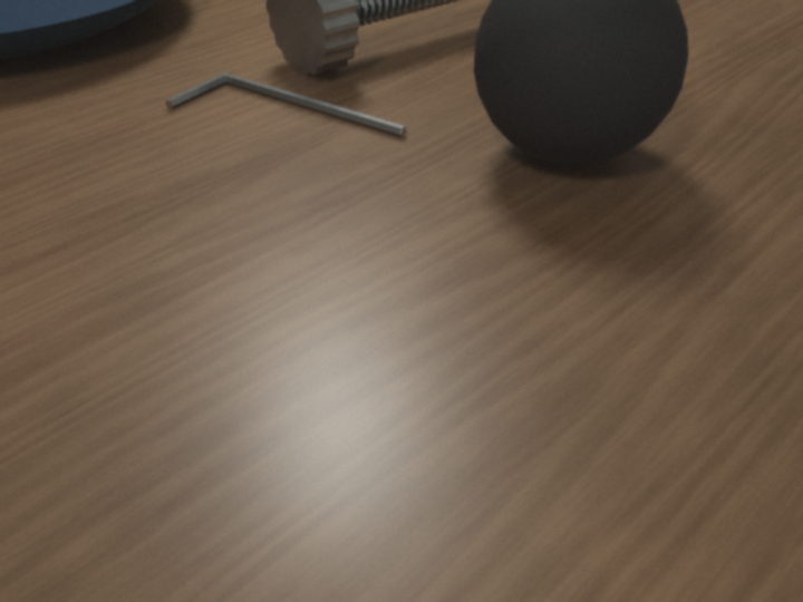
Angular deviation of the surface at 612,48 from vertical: 27 degrees
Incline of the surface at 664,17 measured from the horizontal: 51 degrees
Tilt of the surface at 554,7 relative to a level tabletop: 50 degrees
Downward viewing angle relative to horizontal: 37 degrees
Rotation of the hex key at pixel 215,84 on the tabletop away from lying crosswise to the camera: 34 degrees
